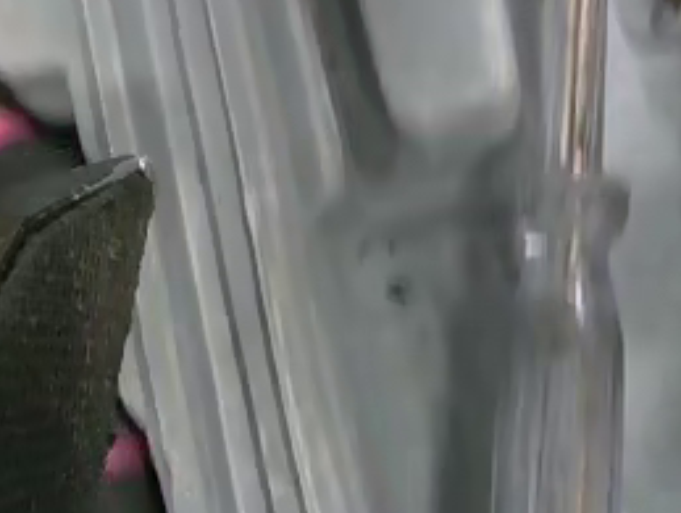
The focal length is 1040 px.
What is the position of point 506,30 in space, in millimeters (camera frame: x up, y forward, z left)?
(27, 120, -20)

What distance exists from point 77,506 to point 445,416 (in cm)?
4.5

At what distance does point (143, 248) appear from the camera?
0.393ft

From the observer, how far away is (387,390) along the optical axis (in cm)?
12.0

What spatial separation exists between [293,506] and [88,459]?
0.028 m

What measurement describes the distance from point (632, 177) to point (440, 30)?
1.14 inches

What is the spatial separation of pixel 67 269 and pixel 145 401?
3.8cm

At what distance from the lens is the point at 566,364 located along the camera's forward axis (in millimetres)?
119

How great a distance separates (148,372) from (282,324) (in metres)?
0.016

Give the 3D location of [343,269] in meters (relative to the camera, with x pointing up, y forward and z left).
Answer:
(-0.001, 0.121, -0.001)

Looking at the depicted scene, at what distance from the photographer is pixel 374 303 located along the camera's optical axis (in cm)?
12.2

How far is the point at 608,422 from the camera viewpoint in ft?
0.385

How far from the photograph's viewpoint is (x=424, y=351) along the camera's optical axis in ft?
0.397

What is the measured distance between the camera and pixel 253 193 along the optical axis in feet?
0.385

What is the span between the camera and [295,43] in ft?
0.400

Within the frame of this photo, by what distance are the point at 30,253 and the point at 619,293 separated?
7.1cm

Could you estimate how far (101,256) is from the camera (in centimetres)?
9.6

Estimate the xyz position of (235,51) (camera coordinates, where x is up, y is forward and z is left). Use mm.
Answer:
(24, 120, 12)
